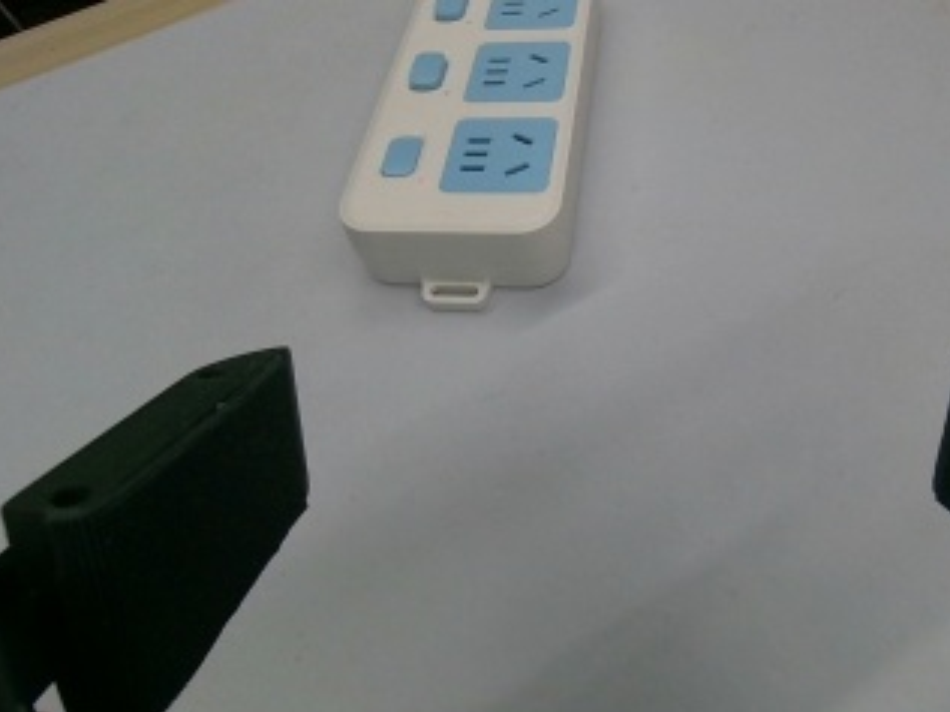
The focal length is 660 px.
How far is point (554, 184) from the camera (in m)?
0.198
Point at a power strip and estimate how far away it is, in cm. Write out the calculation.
Position in the image: (470, 142)
Endpoints: (364, 136), (579, 162)
Size in the image = sqrt((579 - 364)^2 + (162 - 136)^2) = 217 px
Real size: about 7.4 cm
Depth = focal length * real size / size in the image = 660 * 7.4 / 217 = 22.5 cm
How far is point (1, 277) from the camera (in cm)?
24.2
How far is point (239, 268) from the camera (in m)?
0.233
